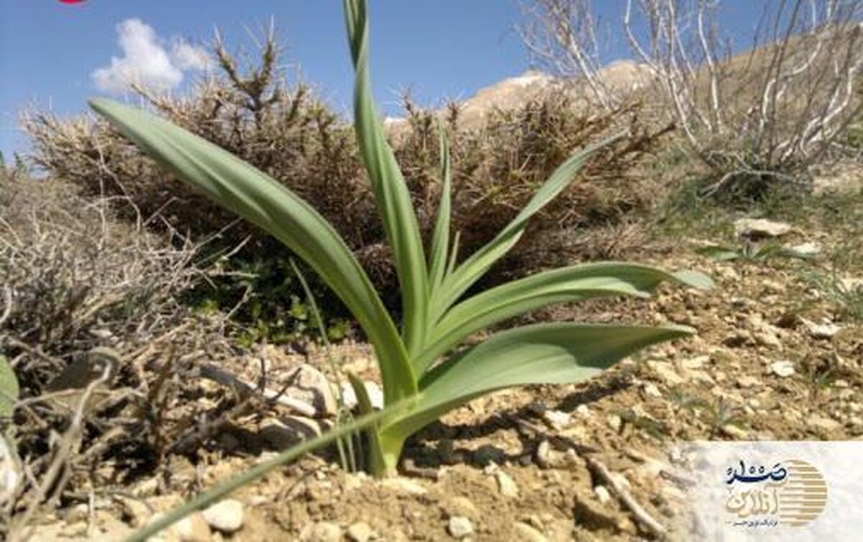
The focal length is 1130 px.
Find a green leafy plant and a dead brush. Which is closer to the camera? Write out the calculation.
Green leafy plant: at (751, 253), depth ≈ 253.6 cm
Dead brush: at (336, 172), depth ≈ 213.5 cm
Compare the depths: 213.5 < 253.6
Closer: dead brush
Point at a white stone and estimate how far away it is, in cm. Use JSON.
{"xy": [760, 228], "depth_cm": 281.6}
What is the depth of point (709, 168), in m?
3.48
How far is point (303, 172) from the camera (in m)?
2.15
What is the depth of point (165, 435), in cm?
159.5
